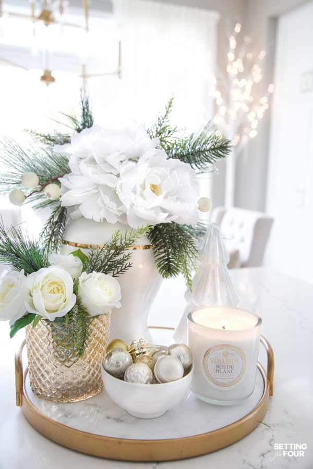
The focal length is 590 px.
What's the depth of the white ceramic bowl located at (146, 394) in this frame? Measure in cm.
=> 65.8
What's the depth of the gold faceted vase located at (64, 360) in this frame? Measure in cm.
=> 71.4
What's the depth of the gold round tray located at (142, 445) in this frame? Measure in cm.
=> 65.0
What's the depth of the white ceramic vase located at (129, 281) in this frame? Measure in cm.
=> 80.0
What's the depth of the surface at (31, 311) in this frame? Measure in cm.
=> 66.8
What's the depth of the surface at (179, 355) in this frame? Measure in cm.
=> 69.9
